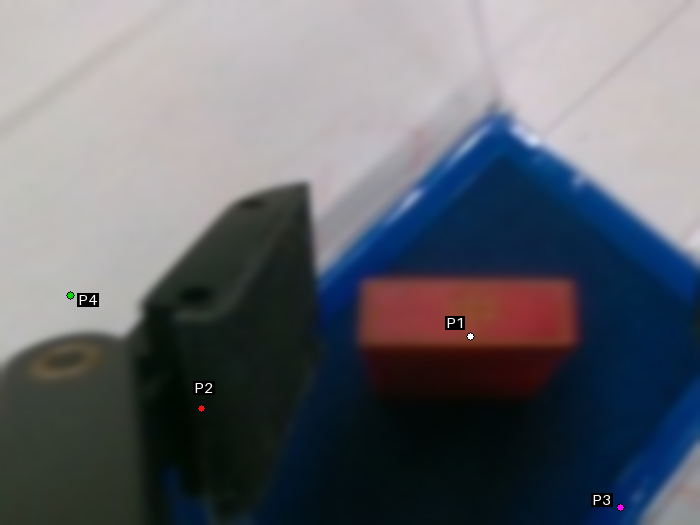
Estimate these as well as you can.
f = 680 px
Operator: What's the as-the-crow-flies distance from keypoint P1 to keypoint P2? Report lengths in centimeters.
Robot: 4.5 centimeters
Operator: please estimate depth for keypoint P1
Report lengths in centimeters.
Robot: 10.9 centimeters
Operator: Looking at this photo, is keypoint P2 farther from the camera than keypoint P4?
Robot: nope
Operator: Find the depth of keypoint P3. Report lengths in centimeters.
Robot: 12.5 centimeters
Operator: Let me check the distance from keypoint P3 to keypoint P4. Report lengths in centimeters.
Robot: 13.3 centimeters
